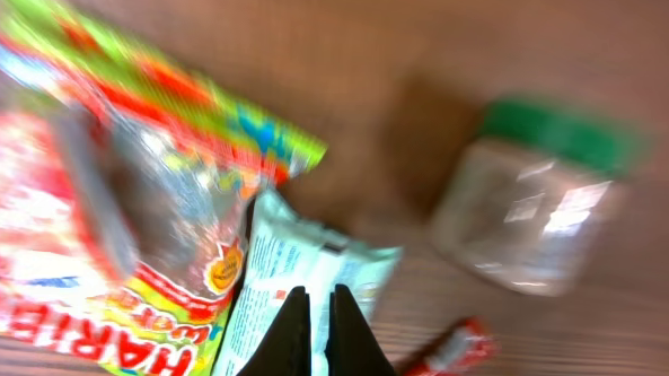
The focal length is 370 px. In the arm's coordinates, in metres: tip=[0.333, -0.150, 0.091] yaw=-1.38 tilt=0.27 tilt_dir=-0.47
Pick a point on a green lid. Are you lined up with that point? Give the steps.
Green lid: at (596, 151)
Where the gripper would land: (287, 188)
Error right in the picture ~ 0.196 m
Error up in the picture ~ 0.017 m
Picture right, in the arm's axes = (cos(yaw), sin(yaw)) = (cos(-1.38), sin(-1.38)) = (0.190, -0.982)
Picture up, in the arm's axes = (-sin(yaw), cos(yaw)) = (0.982, 0.190)
Move = error right * picture right + error up * picture up = 0.196 * (0.190, -0.982) + 0.017 * (0.982, 0.190) = (0.054, -0.189) m
New position = tip + move = (0.333, -0.150) + (0.054, -0.189) = (0.387, -0.339) m
Length of the move = sqrt(0.054**2 + (-0.189)**2) = 0.197 m
Lined up (within 0.02 m)? 0.197 >= 0.02, so no
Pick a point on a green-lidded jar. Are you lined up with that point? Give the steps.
Green-lidded jar: at (526, 204)
Where the gripper would land: (287, 188)
Error right in the picture ~ 0.099 m
Error up in the picture ~ 0.006 m, after correcting for the viewing angle (in raw pixels, the point is below the landing spot)
Picture right, in the arm's axes = (cos(yaw), sin(yaw)) = (cos(-1.38), sin(-1.38)) = (0.190, -0.982)
Picture up, in the arm's axes = (-sin(yaw), cos(yaw)) = (0.982, 0.190)
Move = error right * picture right + error up * picture up = 0.099 * (0.190, -0.982) + 0.006 * (0.982, 0.190) = (0.025, -0.096) m
New position = tip + move = (0.333, -0.150) + (0.025, -0.096) = (0.358, -0.246) m
Length of the move = sqrt(0.025**2 + (-0.096)**2) = 0.099 m
Lined up (within 0.02 m)? 0.099 >= 0.02, so no
